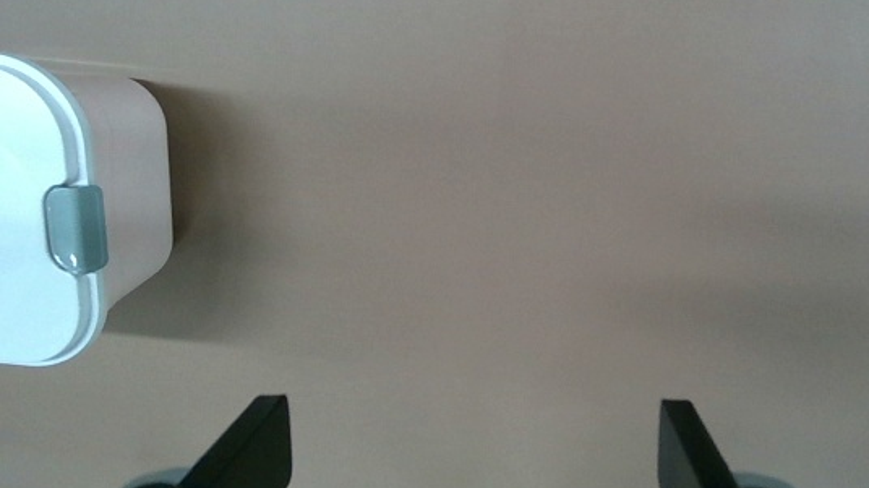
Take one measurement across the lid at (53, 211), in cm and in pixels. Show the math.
True size ~ 21.1 cm
Edges: (53, 77), (53, 362)
Size in the image = 362 - 77 = 285 px
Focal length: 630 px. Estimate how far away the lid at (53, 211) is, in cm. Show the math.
Depth = focal length * true size / size in the image = 630 * 21.1 / 285 = 46.6 cm
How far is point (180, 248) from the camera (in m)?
0.61
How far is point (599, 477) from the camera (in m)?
0.64
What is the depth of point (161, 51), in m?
0.57
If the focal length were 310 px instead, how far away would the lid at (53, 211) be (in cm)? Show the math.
Depth = focal length * true size / size in the image = 310 * 21.1 / 285 = 23.0 cm
